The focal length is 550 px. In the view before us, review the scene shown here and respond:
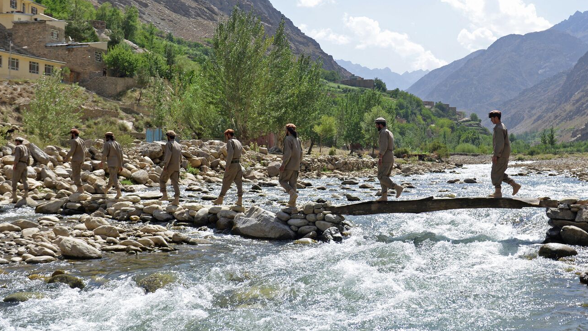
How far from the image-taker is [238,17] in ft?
123

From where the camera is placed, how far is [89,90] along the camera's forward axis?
199ft

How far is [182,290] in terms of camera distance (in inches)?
335

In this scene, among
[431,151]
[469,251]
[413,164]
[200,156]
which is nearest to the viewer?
[469,251]

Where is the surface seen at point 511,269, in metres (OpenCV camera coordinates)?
(4.01, 1.91, 9.80)

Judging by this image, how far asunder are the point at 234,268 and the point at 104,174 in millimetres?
13468

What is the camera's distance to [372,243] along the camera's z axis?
12366 mm

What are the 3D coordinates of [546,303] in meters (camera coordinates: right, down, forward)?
(3.62, 1.98, 7.61)

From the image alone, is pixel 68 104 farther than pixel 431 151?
No

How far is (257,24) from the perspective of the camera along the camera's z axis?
38339mm

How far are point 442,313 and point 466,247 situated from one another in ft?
16.1

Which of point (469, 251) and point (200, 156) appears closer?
point (469, 251)

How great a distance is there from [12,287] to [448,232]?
31.5 feet

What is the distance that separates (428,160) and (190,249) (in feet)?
176

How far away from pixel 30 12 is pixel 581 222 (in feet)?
248

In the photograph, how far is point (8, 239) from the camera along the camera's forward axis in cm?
1182

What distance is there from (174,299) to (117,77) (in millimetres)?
58819

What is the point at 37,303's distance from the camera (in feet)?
25.3

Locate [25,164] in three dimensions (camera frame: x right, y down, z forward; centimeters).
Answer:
(-849, -2, 1762)

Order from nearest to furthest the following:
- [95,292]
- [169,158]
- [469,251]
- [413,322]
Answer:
[413,322]
[95,292]
[469,251]
[169,158]

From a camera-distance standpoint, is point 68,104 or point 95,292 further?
point 68,104

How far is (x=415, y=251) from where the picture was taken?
37.7 ft

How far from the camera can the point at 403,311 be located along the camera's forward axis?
7.49 meters
